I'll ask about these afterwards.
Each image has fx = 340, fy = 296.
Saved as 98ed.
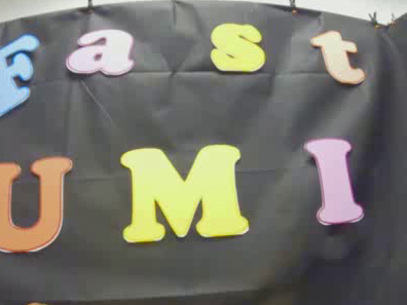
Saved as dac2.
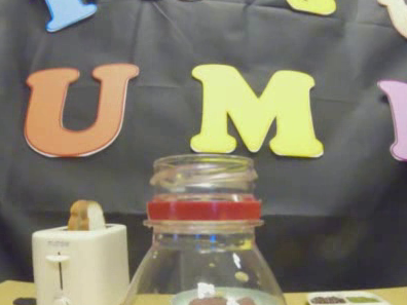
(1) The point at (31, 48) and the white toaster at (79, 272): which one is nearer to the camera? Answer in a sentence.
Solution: Depth-wise, of the point at (31, 48) and the white toaster at (79, 272), the nearer is the white toaster at (79, 272).
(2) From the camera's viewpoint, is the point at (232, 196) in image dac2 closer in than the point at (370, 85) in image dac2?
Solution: Yes
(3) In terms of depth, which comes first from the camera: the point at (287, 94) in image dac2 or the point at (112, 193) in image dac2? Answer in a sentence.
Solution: The nearer to the camera, of the point at (287, 94) in image dac2 and the point at (112, 193) in image dac2, is the point at (112, 193) in image dac2.
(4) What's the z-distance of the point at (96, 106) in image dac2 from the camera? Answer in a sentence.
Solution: In camera coordinates, the point at (96, 106) in image dac2 has a depth of 848 mm.
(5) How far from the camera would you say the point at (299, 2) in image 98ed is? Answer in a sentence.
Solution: By my estimate, the point at (299, 2) in image 98ed is 1298 mm from the camera.
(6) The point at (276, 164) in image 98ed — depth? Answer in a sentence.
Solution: In camera coordinates, the point at (276, 164) in image 98ed has a depth of 989 mm.
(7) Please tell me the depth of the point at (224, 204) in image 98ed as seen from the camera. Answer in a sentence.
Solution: Along the camera's viewing axis, the point at (224, 204) in image 98ed is 922 mm out.
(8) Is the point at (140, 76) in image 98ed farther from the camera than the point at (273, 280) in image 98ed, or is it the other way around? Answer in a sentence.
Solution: Of the point at (140, 76) in image 98ed and the point at (273, 280) in image 98ed, the more distant from the viewpoint is the point at (140, 76) in image 98ed.
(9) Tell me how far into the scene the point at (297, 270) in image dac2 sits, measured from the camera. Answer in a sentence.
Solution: The point at (297, 270) in image dac2 has a depth from the camera of 746 mm.
